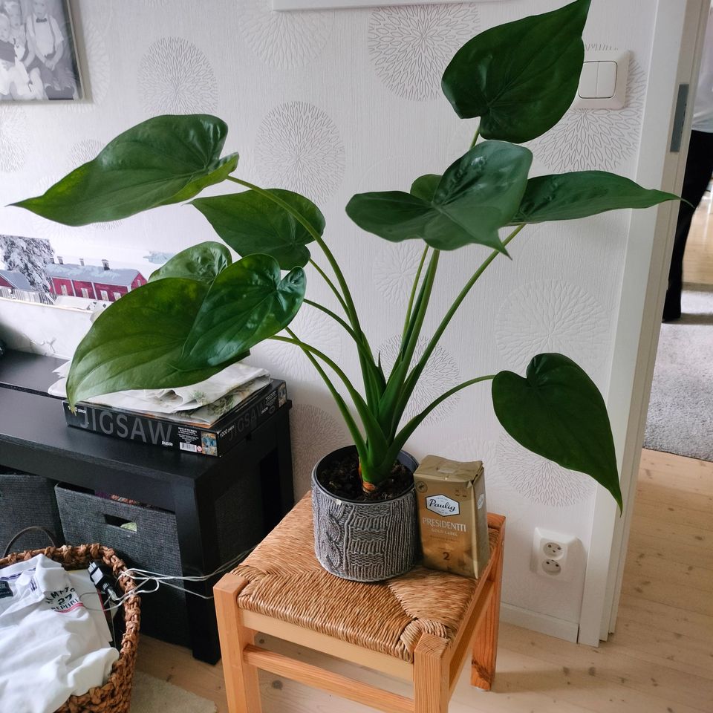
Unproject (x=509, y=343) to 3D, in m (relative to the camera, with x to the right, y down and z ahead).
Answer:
(0.29, -0.02, 1.32)

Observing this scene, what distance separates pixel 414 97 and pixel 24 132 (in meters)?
0.97

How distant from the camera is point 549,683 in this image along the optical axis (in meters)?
1.39

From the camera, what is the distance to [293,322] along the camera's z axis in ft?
4.92

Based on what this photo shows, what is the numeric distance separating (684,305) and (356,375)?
2657 millimetres

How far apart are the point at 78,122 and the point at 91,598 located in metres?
1.02

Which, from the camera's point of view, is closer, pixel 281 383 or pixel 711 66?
pixel 281 383

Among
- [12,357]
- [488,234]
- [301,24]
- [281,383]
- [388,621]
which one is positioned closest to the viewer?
[488,234]

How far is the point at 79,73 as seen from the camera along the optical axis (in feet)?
4.93

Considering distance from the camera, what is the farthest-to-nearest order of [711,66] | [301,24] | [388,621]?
[711,66] > [301,24] > [388,621]

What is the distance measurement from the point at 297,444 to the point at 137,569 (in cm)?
44

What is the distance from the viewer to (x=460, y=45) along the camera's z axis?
46.2 inches

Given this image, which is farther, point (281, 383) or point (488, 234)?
point (281, 383)

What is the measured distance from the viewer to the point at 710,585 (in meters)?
1.64

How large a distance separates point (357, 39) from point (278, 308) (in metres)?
0.68

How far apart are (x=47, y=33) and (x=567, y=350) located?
1.27 m

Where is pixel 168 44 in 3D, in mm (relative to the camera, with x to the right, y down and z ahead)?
(-376, -624, 1400)

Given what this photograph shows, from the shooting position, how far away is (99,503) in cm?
144

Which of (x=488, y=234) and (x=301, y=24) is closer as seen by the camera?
(x=488, y=234)

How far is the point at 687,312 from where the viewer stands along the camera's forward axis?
11.3ft

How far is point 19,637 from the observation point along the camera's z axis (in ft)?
4.10

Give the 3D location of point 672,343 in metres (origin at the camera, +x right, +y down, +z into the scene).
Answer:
(1.38, -0.06, 3.05)

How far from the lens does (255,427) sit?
4.79 ft
